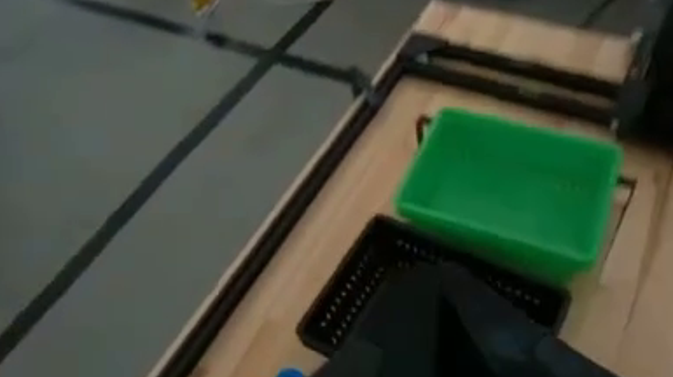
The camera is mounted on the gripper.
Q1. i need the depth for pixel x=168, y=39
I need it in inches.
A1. 100 inches

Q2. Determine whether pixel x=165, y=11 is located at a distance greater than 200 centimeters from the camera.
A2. Yes

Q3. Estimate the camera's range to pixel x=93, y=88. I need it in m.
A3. 2.42 meters

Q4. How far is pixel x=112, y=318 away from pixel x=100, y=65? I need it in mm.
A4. 1263 millimeters

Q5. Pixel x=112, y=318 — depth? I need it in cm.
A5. 170 centimeters

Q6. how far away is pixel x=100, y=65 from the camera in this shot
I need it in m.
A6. 2.51 meters

